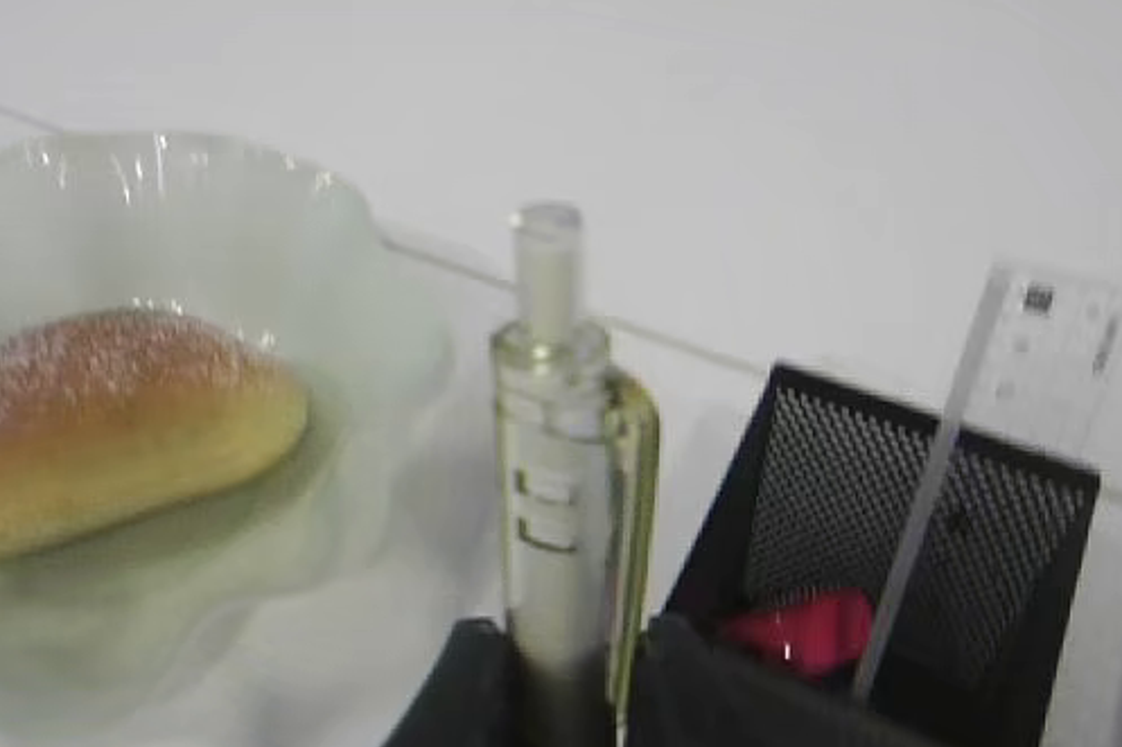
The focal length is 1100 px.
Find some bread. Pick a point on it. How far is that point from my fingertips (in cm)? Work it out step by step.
Where the fingertips would meet: at (562, 650), depth ≈ 12.1 cm
Bread: at (109, 416), depth ≈ 31.2 cm
Ahead = object depth - fingertip depth = 31.2 - 12.1 = 19.1 cm
Right of the fingertips ≈ -12.9 cm
Down from the fingertips ≈ -2.6 cm
Total distance = sqrt(ahead^2 + right^2 + down^2) = sqrt(19.1^2 + (-12.9)^2 + (-2.6)^2) = 23.2 cm
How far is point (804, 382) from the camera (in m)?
0.252
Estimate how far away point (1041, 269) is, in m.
0.418
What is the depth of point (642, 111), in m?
0.480
